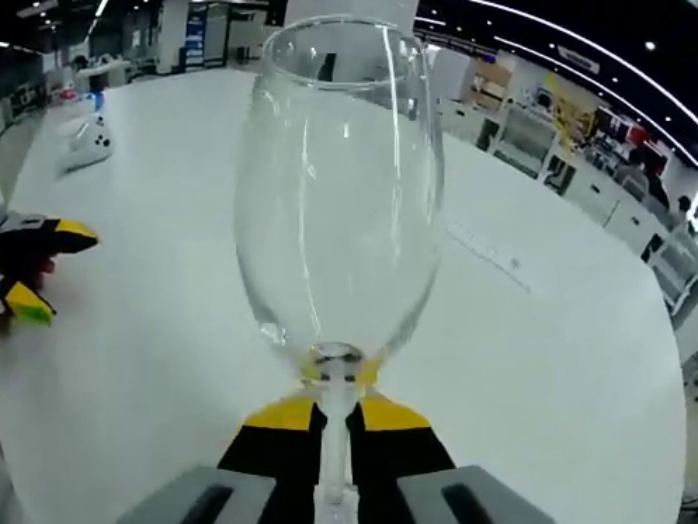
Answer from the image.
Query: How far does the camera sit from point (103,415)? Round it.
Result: Point (103,415) sits about 5 in away.
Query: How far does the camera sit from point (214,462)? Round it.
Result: Approximately 6 in.
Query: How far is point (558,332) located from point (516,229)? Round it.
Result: Roughly 9 in.
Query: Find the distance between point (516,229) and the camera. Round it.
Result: Close to 18 in.
